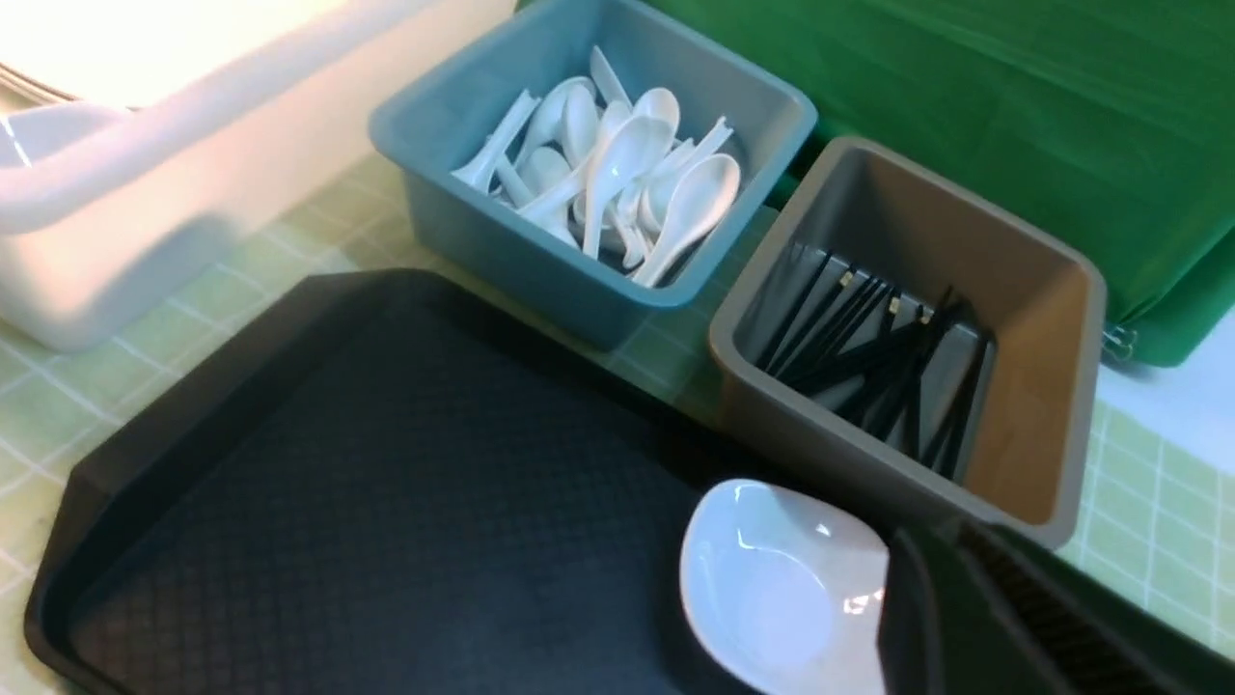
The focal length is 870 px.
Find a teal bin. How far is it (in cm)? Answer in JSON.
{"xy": [430, 126], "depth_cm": 57.9}
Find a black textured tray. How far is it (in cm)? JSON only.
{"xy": [379, 517], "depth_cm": 47.5}
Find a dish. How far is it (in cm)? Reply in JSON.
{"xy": [782, 570], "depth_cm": 49.0}
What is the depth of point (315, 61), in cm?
49.6
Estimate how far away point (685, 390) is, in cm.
58.6
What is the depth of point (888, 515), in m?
0.497
